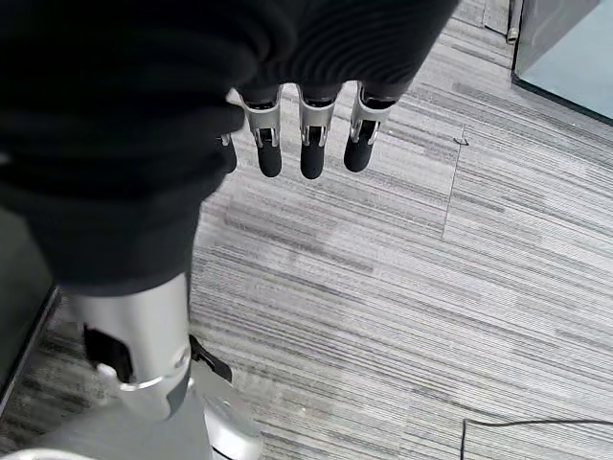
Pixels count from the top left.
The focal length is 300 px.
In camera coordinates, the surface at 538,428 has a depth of 22.2 inches.
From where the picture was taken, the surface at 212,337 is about 21.5 inches away.
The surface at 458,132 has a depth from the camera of 26.8 inches.
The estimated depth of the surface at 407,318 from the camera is 23.0 inches.
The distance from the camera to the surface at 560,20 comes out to 23.7 inches.
